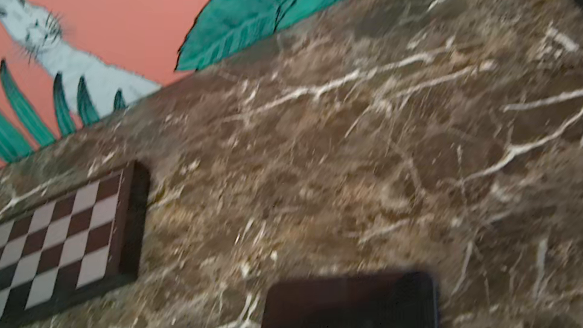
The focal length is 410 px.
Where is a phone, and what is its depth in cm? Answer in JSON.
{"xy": [347, 325], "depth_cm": 31.6}
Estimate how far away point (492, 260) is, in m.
0.312
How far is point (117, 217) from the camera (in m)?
0.437
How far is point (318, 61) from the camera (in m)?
0.508
